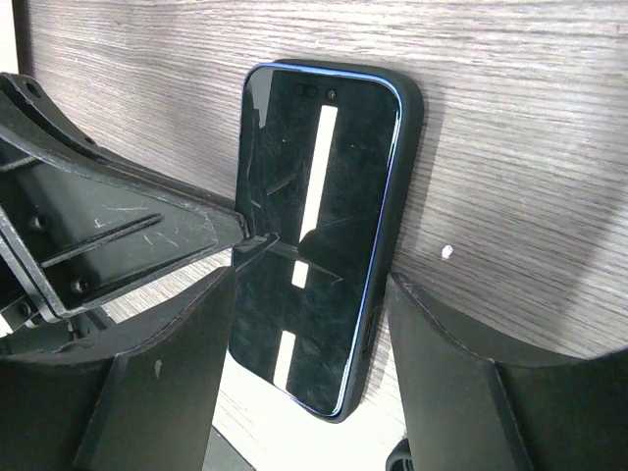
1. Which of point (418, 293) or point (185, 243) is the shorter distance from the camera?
Point (418, 293).
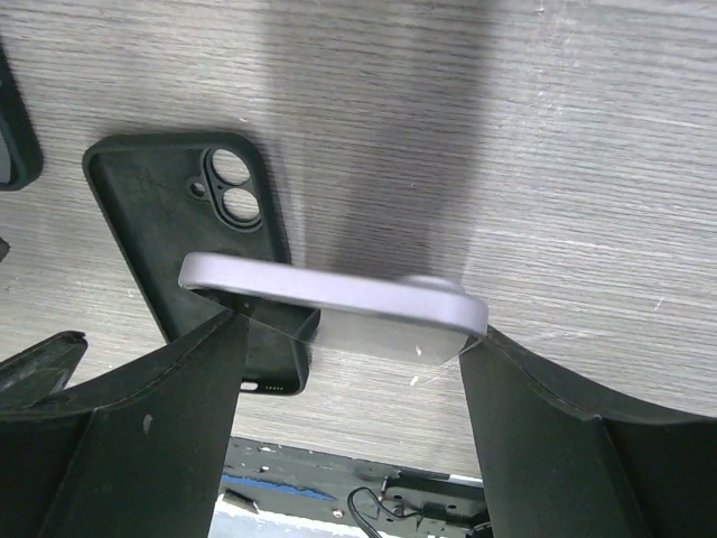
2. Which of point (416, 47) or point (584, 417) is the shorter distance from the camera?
Point (584, 417).
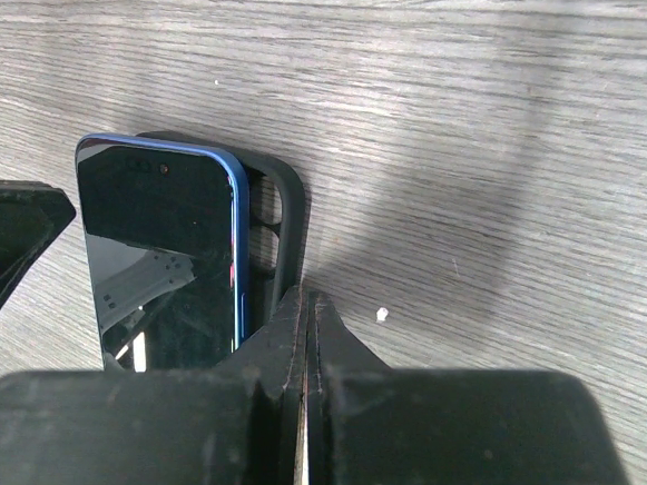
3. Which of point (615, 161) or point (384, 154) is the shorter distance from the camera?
Point (615, 161).
